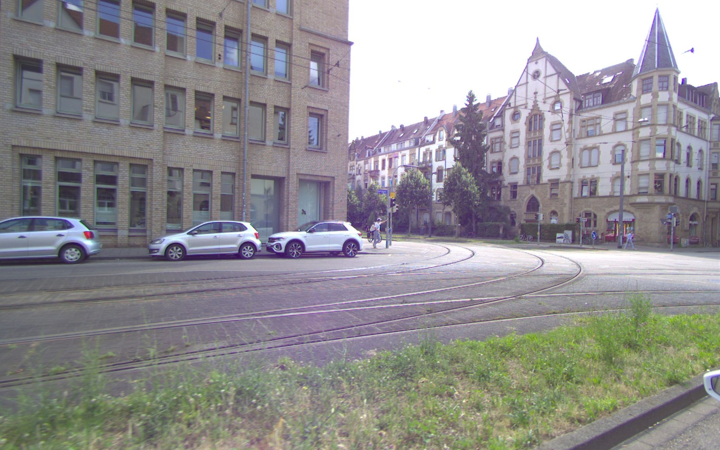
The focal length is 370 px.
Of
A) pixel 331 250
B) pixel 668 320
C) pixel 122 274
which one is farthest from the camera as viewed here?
pixel 331 250

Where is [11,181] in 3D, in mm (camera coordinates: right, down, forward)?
(-13208, -1571, 14134)

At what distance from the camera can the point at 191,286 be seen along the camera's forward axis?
7.85 metres

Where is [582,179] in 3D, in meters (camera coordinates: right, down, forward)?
(28.83, -5.70, 47.83)

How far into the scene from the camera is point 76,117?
1501 cm

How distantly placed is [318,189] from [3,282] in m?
15.1

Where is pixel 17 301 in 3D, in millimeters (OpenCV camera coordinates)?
(-5736, 1235, 6240)

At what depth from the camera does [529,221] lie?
4494cm

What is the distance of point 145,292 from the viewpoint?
712 centimetres

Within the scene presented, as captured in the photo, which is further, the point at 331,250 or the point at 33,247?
the point at 331,250

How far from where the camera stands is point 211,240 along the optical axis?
1352 cm

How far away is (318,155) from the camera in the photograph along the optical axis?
20298 millimetres

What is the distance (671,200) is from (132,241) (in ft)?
169

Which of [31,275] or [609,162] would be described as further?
[609,162]

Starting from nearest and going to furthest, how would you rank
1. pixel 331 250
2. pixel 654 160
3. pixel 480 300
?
pixel 480 300
pixel 331 250
pixel 654 160

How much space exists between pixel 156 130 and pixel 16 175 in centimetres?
521

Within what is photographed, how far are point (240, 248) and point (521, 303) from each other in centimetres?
1037

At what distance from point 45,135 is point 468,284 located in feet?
54.2

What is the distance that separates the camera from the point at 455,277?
10.1 metres

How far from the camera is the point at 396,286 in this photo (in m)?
8.59

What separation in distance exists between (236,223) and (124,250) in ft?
13.7

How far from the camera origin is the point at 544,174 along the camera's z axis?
48233 mm

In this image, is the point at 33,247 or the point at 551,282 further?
the point at 33,247
